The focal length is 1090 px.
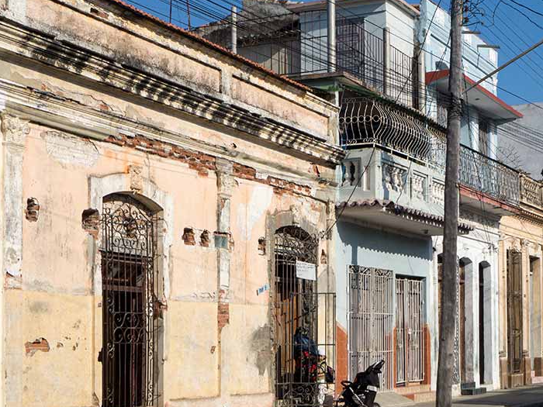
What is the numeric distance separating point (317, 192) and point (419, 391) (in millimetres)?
5665

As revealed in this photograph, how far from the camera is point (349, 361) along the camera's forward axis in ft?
62.4

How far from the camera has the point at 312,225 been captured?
1799cm

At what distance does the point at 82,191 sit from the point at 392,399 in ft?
30.5

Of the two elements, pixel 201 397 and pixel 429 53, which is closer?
pixel 201 397

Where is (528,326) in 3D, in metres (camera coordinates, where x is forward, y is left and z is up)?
(29.16, -6.95, -3.33)

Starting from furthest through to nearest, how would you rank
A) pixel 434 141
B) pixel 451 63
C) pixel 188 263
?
1. pixel 434 141
2. pixel 451 63
3. pixel 188 263

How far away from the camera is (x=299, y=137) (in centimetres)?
1739

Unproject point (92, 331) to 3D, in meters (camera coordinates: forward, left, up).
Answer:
(12.79, 2.10, -1.50)

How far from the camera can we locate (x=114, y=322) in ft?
44.0

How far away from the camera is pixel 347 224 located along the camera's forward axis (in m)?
19.2

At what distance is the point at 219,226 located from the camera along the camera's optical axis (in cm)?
1536

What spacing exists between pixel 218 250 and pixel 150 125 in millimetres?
2408

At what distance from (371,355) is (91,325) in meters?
8.30

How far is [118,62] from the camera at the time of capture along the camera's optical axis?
12950 millimetres

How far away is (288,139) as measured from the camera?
17193mm

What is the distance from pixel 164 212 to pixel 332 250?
5076mm

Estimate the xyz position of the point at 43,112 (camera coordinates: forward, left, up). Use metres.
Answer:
(12.03, 2.51, 1.00)

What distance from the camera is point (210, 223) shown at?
15.2 metres

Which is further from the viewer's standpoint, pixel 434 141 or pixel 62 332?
pixel 434 141

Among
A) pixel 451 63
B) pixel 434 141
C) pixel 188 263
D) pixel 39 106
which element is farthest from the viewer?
pixel 434 141

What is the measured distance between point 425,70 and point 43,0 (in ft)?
46.4

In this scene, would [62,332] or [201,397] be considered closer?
[62,332]
